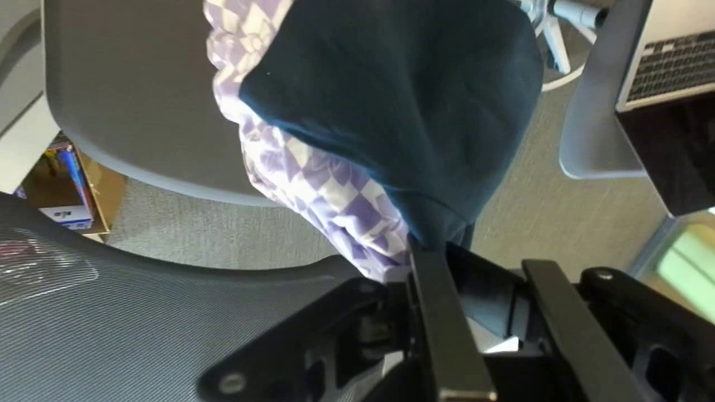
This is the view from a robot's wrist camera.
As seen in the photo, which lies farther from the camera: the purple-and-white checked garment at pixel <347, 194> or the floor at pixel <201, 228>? The floor.
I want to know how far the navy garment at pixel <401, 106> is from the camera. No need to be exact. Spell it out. One hundred forty-four millimetres.
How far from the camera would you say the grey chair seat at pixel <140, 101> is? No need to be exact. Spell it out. Five hundred seventy-six millimetres.
